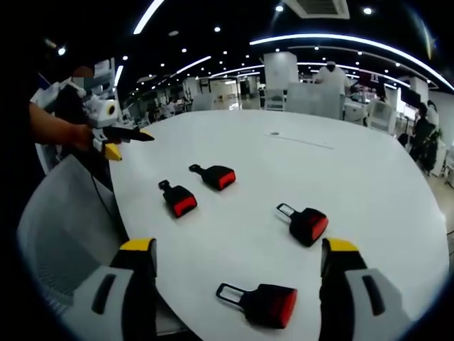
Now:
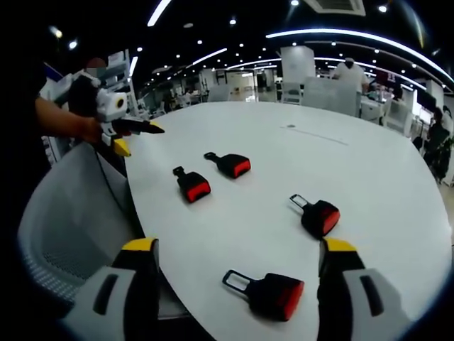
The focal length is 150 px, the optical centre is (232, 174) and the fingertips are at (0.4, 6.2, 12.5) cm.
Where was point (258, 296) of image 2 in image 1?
[253, 307]
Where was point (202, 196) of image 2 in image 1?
[189, 210]
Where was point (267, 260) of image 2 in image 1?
[258, 270]
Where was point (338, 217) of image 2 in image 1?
[326, 224]
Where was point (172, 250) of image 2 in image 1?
[162, 265]
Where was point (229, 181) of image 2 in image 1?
[215, 193]
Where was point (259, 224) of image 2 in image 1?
[248, 235]
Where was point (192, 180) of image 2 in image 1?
[178, 194]
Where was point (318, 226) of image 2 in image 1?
[306, 234]
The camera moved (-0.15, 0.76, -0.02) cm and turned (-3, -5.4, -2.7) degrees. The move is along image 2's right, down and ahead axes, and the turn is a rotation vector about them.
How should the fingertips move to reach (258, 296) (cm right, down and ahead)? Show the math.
Same point in image 1: (253, 307)
Lens distortion: too large to triangulate
Depth by eye ~ 11.2 cm
Right of the camera ~ 2.7 cm
Down from the camera ~ 12.4 cm
From the fingertips = (right, down, depth) - fingertips = (2.7, 12.4, 11.2) - (0.4, 6.2, 12.5) = (2.3, 6.2, -1.3) cm
Would the fingertips close on that exact spot? no
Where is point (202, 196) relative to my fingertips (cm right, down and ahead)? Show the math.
Same point in image 1: (189, 210)
Lens distortion: small
Corrected for the turn = (189, 210) rotated by (3, 5.4, 2.7) degrees = (203, 199)
Parallax in y = 199 - 196 = 3 px, too small to triangulate
Depth by eye ~ 27.8 cm
Right of the camera ~ -5.7 cm
Down from the camera ~ 4.2 cm
From the fingertips = (right, down, depth) - fingertips = (-5.7, 4.2, 27.8) - (0.4, 6.2, 12.5) = (-6.1, -2.0, 15.3) cm
Would the fingertips close on that exact spot? no
